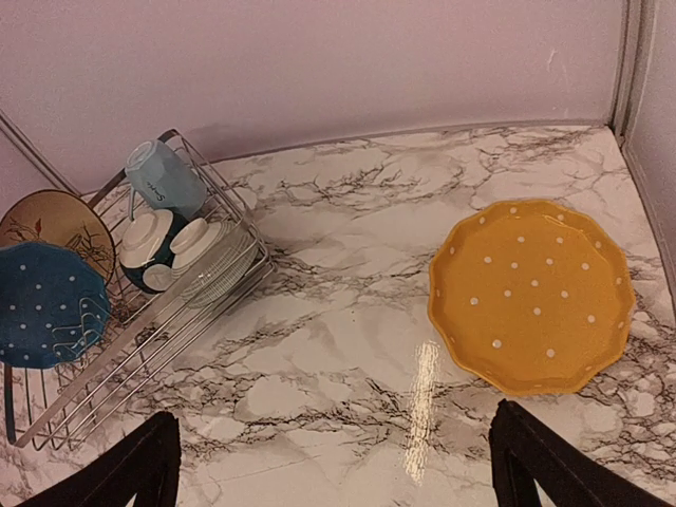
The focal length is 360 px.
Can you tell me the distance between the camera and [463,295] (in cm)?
31.5

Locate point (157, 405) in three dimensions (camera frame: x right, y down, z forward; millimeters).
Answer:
(-198, 178, 363)

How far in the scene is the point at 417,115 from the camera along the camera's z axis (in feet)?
1.58

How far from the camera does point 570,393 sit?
0.729ft

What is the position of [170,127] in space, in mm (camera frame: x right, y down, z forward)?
(-284, -221, 584)

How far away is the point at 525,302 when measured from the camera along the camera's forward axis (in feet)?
0.95

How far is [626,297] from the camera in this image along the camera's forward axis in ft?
0.80

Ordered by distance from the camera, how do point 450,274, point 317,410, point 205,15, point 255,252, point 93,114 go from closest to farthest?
point 317,410 → point 450,274 → point 255,252 → point 205,15 → point 93,114

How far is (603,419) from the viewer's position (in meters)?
0.21

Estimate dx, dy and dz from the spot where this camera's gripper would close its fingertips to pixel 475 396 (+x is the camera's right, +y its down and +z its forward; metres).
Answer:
(0.120, 0.069, 0.176)

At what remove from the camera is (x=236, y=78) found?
19.00 inches

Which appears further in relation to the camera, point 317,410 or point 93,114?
point 93,114

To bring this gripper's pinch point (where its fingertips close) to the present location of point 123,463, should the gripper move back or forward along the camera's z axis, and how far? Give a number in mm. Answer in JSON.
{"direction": "back", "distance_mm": 29}

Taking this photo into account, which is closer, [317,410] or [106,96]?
[317,410]

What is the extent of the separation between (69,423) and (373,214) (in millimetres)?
514

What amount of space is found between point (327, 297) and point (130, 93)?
49.3 cm

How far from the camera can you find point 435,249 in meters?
0.36

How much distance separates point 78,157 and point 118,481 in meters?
0.88

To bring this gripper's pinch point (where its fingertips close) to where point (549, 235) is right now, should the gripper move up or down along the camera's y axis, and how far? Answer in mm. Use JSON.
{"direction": "up", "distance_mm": 67}

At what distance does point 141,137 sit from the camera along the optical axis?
615 millimetres

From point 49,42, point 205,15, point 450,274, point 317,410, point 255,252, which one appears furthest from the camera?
point 49,42

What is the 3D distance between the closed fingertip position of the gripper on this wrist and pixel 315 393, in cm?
24.0

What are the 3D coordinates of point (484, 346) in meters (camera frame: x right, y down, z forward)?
(0.131, 0.081, 0.282)

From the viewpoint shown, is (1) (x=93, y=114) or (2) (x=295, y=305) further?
(1) (x=93, y=114)

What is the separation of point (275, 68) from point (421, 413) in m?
0.46

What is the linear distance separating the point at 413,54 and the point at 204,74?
0.30 meters

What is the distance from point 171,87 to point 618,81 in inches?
25.83
